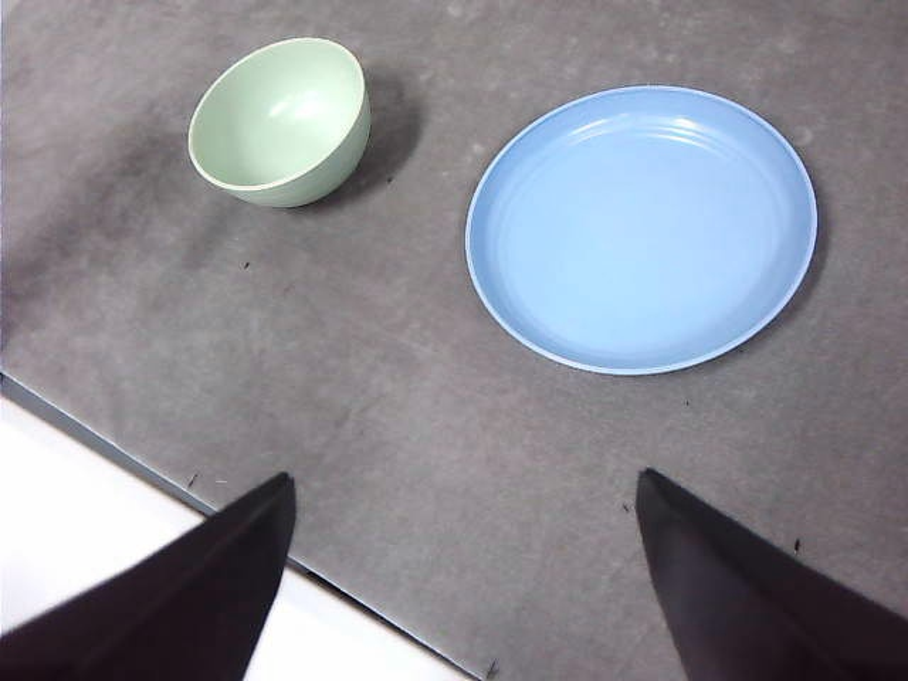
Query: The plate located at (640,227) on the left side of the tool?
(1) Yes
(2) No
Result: 2
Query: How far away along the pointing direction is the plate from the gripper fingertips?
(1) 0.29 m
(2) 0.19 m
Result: 1
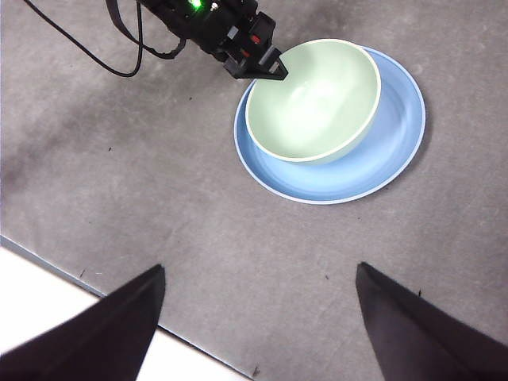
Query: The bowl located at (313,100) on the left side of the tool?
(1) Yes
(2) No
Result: 2
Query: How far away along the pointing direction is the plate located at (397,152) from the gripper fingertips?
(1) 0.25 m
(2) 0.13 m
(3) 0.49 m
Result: 1
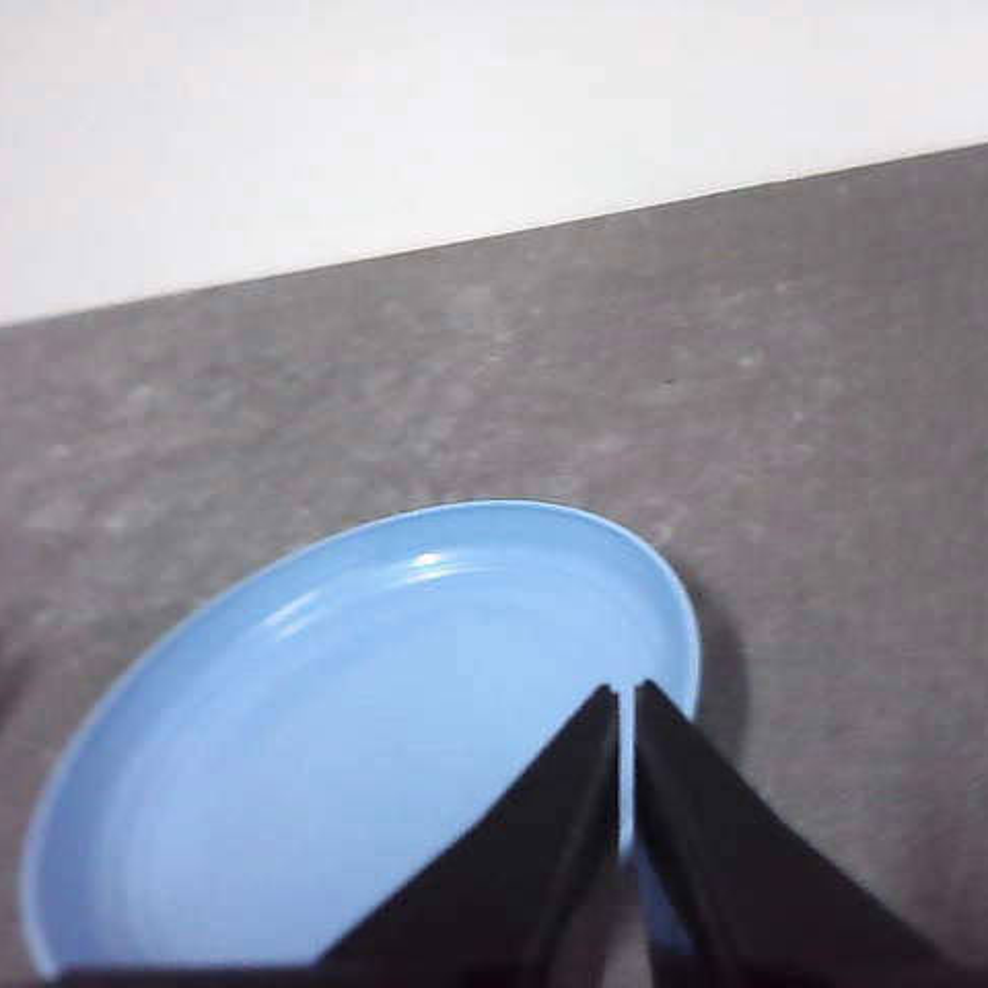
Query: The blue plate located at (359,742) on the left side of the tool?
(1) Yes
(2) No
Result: 1
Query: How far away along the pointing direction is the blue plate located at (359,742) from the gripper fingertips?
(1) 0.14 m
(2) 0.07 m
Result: 1
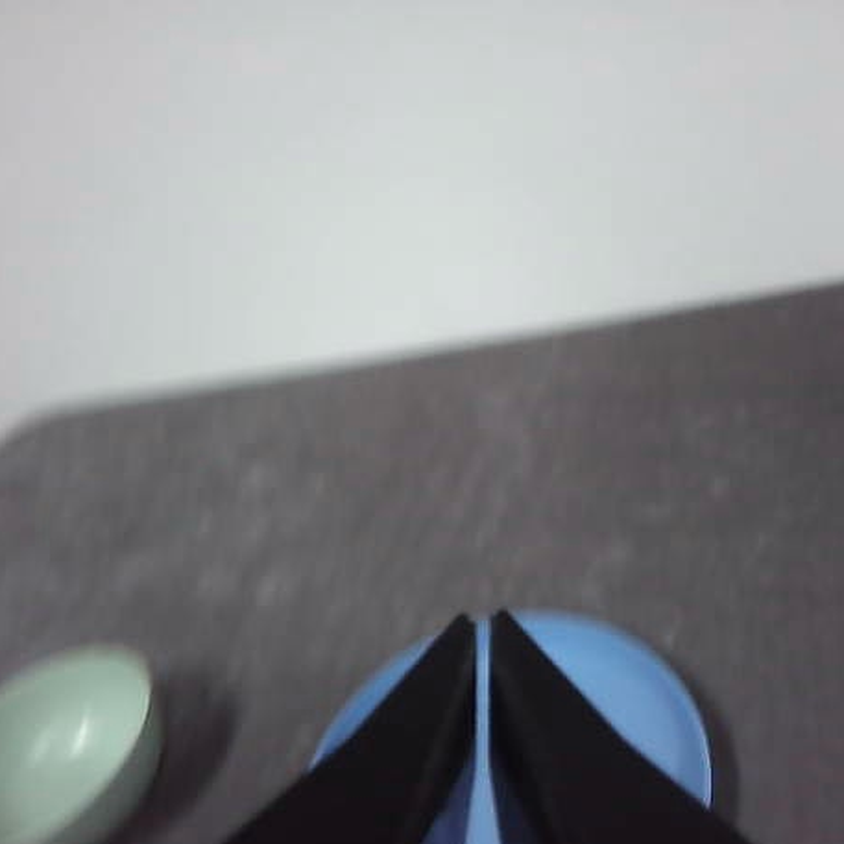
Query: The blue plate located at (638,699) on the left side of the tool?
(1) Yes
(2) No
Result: 2
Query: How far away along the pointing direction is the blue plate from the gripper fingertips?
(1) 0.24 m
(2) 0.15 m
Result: 1
